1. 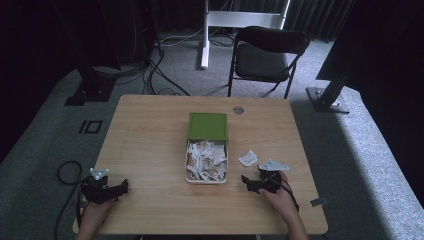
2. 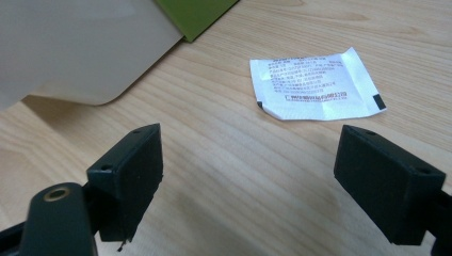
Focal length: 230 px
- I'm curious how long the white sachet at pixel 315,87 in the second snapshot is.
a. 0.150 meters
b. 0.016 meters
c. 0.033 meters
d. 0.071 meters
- d.
